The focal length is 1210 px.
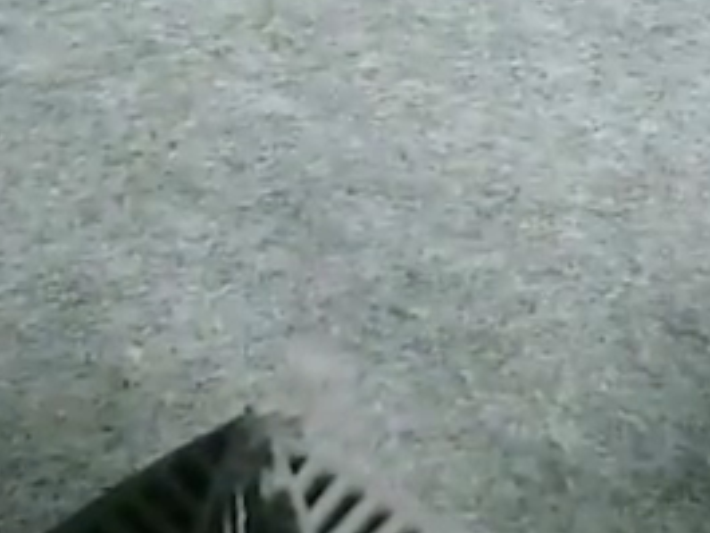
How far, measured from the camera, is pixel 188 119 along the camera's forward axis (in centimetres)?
30.2

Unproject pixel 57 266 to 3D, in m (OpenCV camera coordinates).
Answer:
(-0.066, 0.000, 0.267)

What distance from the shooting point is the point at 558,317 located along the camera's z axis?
0.850ft

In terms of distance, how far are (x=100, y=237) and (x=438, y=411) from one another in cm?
8.9

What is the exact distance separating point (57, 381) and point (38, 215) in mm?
50

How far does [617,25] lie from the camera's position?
0.34m

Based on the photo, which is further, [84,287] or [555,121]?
[555,121]

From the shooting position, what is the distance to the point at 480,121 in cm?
30.3

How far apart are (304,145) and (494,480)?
0.10 meters

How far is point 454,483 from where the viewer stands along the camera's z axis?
23.1 centimetres

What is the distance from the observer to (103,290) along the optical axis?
0.863 ft

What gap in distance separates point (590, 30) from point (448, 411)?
0.14m

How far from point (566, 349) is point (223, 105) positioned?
11.1 centimetres

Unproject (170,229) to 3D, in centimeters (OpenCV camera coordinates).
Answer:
(-4.2, -0.9, 27.6)

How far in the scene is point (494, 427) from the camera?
0.787ft

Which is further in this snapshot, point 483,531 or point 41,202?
point 41,202

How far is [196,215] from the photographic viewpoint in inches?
11.01

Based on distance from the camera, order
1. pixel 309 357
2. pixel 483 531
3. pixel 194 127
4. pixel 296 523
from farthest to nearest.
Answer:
pixel 194 127 > pixel 309 357 > pixel 483 531 > pixel 296 523

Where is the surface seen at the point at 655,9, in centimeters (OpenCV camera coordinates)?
(8.4, -7.2, 34.0)

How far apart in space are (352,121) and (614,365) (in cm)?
9.5

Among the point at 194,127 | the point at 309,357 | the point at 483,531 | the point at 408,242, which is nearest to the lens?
the point at 483,531

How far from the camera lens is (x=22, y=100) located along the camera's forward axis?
1.003ft

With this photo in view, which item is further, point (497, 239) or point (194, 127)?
point (194, 127)
